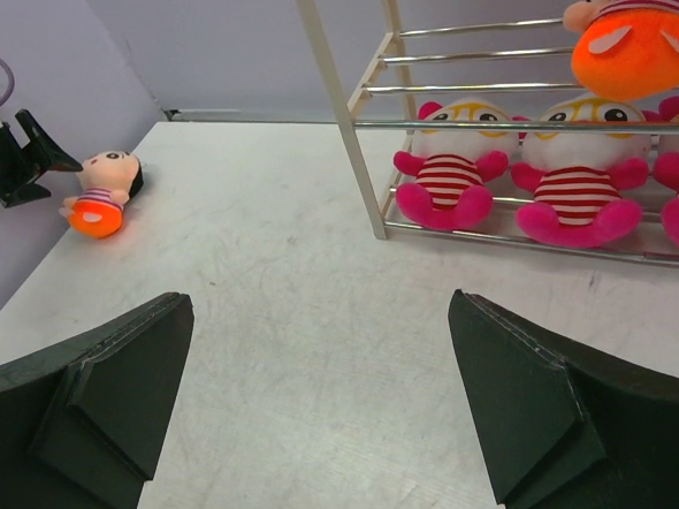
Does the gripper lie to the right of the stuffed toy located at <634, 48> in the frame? Nope
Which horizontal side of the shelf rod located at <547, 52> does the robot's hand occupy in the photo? Left
